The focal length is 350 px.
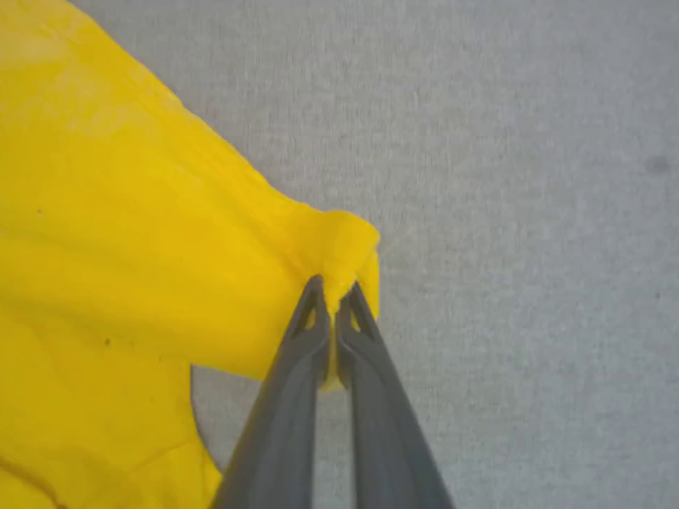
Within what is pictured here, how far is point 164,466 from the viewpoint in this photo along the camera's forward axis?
152 millimetres

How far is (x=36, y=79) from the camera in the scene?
0.555 ft

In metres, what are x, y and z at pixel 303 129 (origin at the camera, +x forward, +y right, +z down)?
(0.178, -0.018, -0.064)

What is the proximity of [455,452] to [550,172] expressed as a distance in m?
0.146

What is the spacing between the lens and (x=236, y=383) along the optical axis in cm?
16.0

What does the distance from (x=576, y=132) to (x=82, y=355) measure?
274 millimetres

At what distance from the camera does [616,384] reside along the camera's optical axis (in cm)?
17.4

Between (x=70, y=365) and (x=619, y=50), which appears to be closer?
(x=70, y=365)

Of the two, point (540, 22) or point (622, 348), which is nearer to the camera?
point (622, 348)

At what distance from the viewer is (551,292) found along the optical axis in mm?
176

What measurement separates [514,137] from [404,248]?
83 mm

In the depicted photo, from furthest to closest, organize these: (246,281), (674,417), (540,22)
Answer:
(540,22)
(674,417)
(246,281)

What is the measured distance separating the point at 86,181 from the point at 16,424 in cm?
12.1

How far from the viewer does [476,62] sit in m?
0.190

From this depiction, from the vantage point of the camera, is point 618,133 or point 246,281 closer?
point 246,281

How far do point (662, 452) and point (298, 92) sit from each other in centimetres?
25.7

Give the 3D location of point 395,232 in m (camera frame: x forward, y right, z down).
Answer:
(0.173, 0.028, -0.011)

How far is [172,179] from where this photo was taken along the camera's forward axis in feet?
0.532

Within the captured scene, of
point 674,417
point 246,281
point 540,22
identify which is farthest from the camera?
point 540,22

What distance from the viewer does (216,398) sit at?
0.159 meters

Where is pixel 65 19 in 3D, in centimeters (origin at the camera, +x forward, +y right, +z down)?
(17.7, -15.1, -13.0)

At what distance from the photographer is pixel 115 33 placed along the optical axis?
0.188 meters

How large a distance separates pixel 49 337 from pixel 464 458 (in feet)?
0.672
